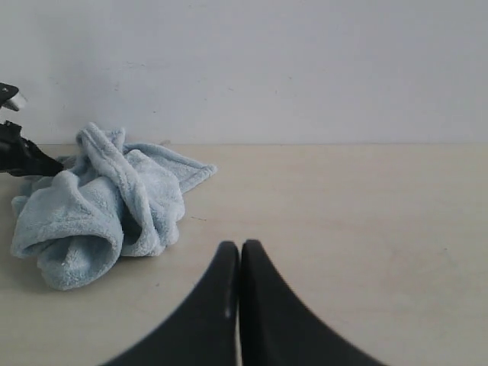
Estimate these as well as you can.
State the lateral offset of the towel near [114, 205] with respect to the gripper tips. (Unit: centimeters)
left: 12.9 cm

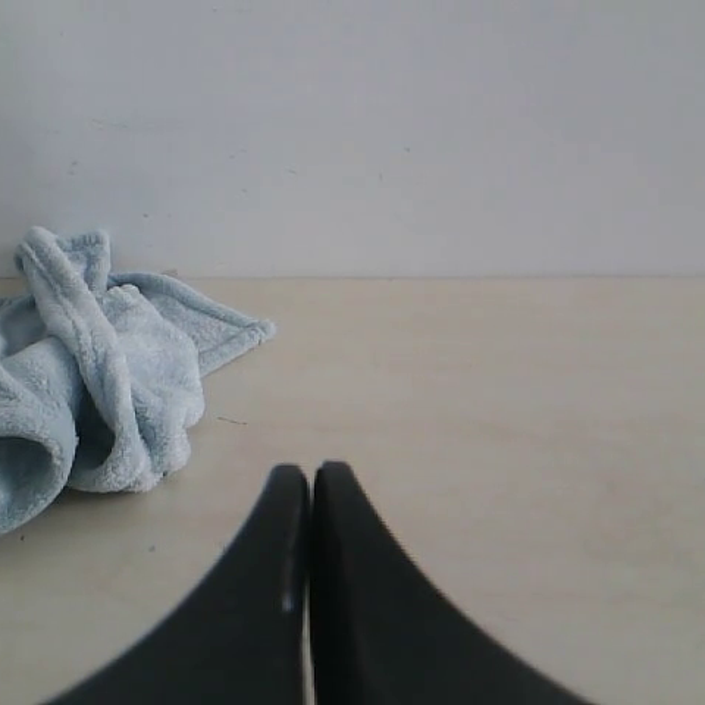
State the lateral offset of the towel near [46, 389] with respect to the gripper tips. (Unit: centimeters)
left: 13.8 cm

